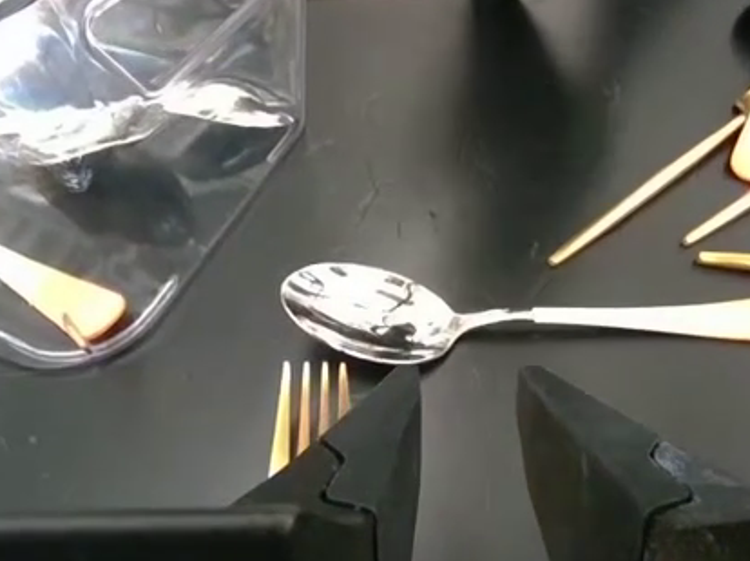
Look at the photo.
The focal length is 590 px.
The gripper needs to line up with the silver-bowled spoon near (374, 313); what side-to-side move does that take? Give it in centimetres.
2.3 left
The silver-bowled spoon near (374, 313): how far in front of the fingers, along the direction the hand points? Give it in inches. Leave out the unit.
2.3
